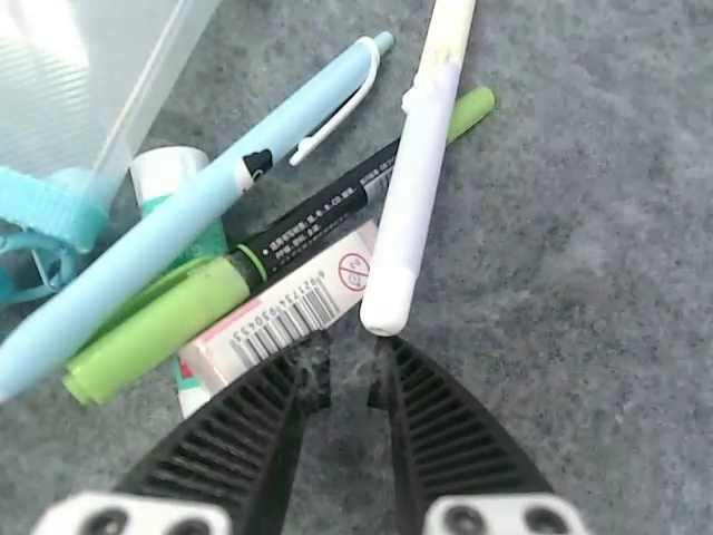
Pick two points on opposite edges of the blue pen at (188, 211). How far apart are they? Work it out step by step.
True span ≈ 1.2 cm
Opposite edges: (172, 191), (204, 229)
Span in pixels = √((204 − 172)² + (229 − 191)²) = 50 px
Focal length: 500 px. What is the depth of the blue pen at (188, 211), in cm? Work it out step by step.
Distance from the camera = focal length × true span / span in pixels = 500 × 1.2 / 50 = 12.0 cm
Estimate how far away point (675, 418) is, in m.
0.156
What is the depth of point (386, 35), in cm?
15.9
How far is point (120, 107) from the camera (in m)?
0.147
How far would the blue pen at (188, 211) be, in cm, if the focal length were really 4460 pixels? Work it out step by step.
Distance from the camera = focal length × true span / span in pixels = 4460 × 1.2 / 50 = 107.0 cm
